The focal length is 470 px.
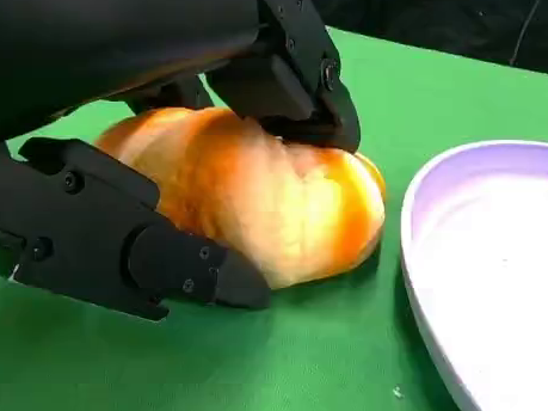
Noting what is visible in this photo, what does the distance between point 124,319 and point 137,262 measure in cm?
5.7

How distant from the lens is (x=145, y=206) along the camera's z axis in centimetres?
10.0

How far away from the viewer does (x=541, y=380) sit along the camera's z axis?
144 millimetres

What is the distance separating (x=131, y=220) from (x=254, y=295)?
48 mm

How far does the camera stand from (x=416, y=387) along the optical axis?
13.9 centimetres

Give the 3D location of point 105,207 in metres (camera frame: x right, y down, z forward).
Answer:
(-0.033, 0.000, 0.092)

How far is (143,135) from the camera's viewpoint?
0.14 meters

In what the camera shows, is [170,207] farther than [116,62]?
Yes

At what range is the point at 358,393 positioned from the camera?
0.14 meters

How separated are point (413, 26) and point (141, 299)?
30.01 inches

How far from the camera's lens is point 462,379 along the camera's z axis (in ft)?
0.37

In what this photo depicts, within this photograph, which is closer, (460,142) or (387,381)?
(387,381)

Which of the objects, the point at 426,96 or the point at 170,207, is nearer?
the point at 170,207

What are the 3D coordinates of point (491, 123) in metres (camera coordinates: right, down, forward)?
(0.146, -0.055, 0.315)

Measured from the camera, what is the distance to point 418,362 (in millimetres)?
147

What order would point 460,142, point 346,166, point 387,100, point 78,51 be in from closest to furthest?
point 78,51 < point 346,166 < point 460,142 < point 387,100

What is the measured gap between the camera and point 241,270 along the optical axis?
0.12 m

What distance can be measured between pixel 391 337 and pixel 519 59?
0.75 metres

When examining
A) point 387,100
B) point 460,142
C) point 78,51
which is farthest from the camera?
point 387,100

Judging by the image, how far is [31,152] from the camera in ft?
0.29

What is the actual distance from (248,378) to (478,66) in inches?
15.11

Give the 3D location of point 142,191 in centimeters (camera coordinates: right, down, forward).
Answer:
(-2.8, -0.3, 10.1)

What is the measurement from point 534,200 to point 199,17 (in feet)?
0.65
